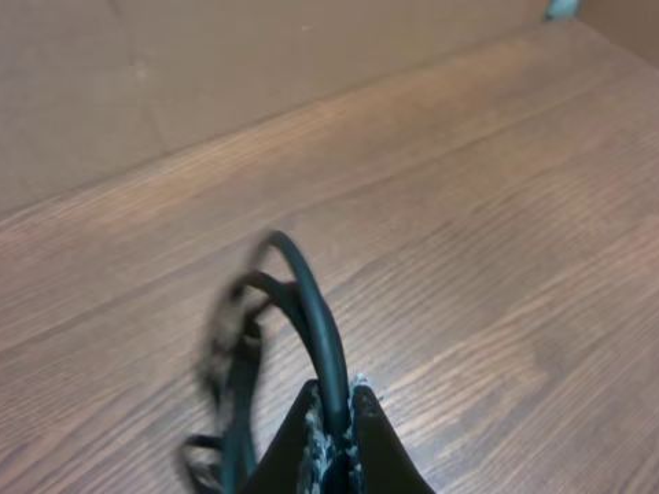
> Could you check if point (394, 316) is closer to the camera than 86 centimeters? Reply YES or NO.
YES
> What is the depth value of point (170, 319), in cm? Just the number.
42.9
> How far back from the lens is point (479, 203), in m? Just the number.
0.519
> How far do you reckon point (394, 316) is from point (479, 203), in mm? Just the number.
185
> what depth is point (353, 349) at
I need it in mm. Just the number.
416
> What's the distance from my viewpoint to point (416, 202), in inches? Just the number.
20.4
